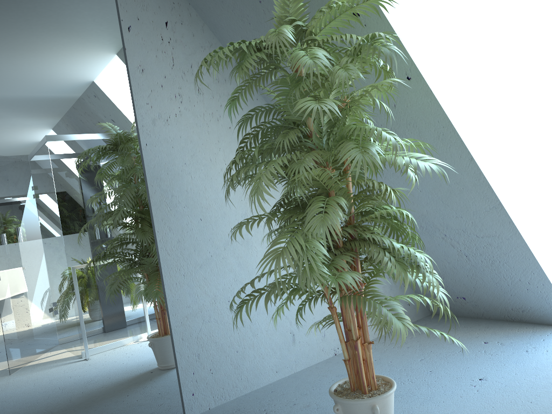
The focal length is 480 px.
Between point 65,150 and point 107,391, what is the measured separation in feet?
4.08

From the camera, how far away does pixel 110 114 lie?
259 cm

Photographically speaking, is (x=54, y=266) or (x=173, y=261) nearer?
(x=54, y=266)

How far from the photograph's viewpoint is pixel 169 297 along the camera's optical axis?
2.66 meters

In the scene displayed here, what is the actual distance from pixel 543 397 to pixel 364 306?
1112mm

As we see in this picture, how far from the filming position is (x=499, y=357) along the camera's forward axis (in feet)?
9.14

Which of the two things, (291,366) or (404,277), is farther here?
(291,366)

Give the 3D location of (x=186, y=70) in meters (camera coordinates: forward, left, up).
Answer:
(2.87, 0.54, 0.82)

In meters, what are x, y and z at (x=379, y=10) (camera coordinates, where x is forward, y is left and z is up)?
(2.25, -0.49, 0.93)

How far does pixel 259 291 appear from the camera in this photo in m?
1.96

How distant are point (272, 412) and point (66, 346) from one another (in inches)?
43.6

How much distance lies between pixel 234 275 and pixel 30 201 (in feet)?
3.93

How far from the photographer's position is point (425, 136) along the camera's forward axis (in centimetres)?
264

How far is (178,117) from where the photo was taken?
2.81 metres

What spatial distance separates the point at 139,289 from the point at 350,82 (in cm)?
155

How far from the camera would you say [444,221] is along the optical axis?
305cm

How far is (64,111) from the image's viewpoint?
246cm

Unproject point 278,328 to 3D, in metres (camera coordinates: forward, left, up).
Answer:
(3.06, -0.02, -0.78)

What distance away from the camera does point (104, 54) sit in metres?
2.61

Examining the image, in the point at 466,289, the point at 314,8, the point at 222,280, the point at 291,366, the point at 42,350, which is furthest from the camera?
the point at 466,289

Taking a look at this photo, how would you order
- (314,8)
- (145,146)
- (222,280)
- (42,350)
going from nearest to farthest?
(42,350), (314,8), (145,146), (222,280)

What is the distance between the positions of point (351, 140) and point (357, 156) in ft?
0.44

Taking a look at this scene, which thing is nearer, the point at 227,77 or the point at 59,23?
the point at 59,23
